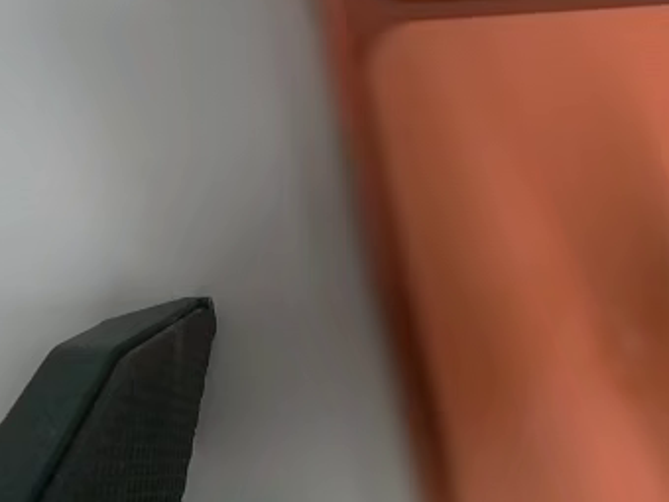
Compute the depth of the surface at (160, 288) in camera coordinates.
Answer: Approx. 10.3 cm
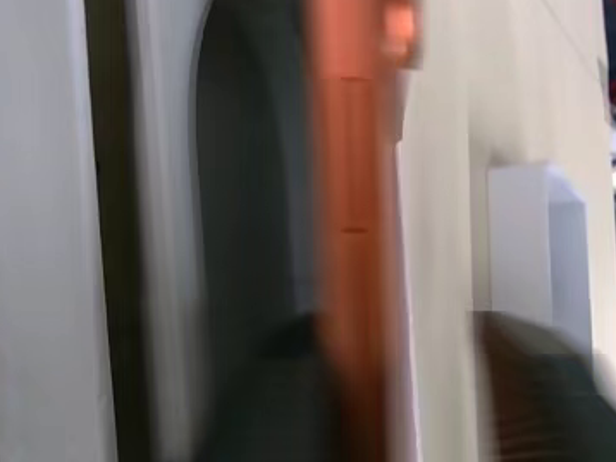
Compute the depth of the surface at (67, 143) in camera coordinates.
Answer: Approx. 10.0 cm
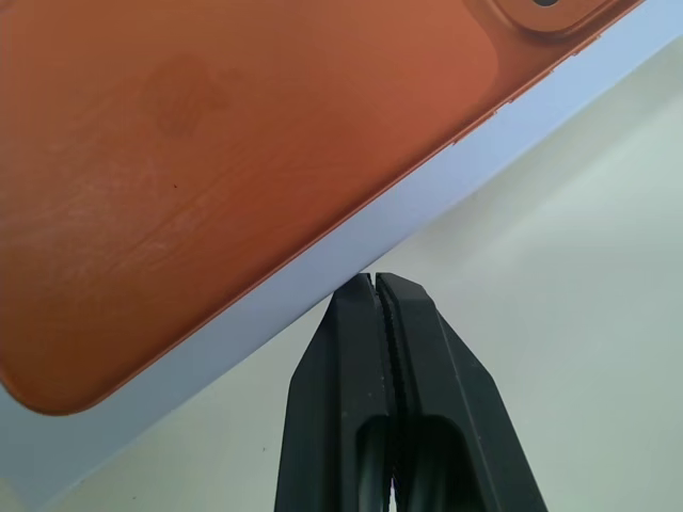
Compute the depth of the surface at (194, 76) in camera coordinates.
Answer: Approx. 10.4 cm
